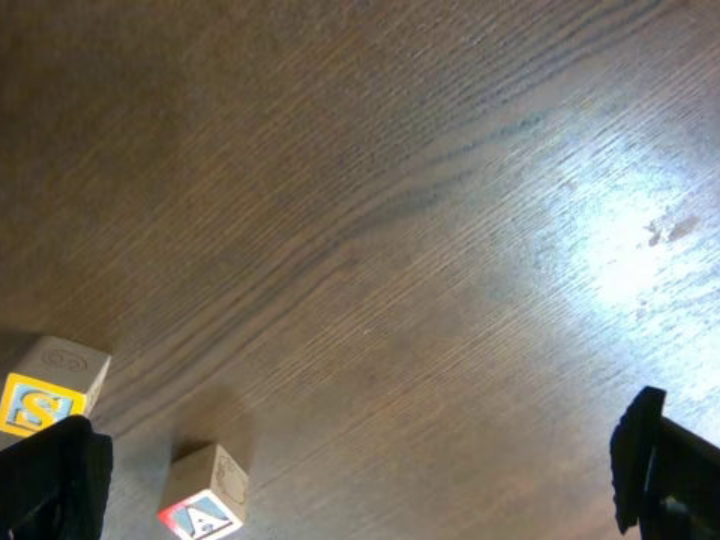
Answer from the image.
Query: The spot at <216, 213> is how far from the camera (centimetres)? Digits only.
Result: 20.0
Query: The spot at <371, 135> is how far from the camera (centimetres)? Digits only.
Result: 19.7
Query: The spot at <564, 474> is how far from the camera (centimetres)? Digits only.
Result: 28.9
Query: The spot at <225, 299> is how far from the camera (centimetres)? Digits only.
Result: 21.5
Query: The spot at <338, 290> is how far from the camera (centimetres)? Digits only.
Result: 22.1
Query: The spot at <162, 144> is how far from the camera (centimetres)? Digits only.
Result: 18.6
